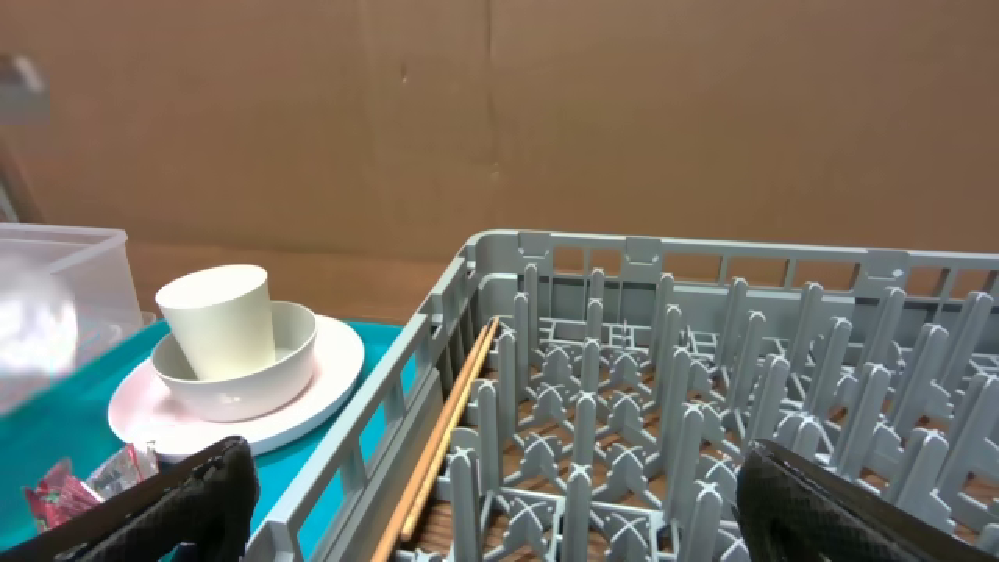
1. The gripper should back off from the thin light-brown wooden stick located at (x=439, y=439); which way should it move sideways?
Right.
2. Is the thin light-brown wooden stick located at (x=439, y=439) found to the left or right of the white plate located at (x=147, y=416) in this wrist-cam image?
Right.
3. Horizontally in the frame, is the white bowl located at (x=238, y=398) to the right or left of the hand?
Left.
